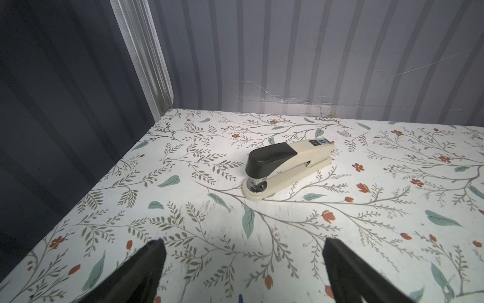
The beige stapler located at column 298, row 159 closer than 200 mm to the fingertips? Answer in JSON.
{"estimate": true}

